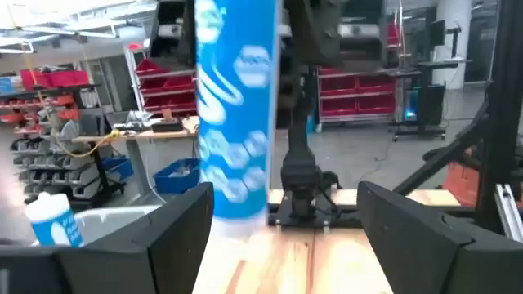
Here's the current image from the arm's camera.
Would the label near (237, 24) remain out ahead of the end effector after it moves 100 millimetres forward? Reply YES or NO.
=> NO
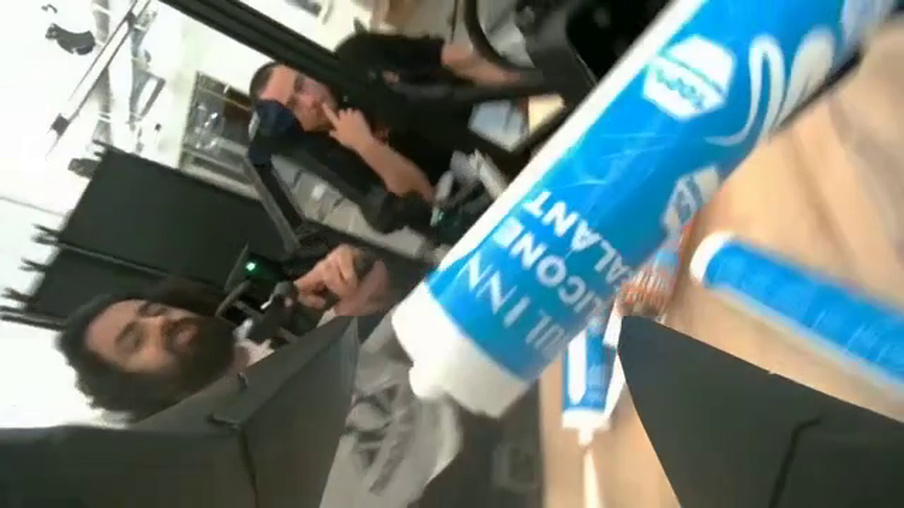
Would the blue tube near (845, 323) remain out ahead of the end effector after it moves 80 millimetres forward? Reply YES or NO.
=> YES
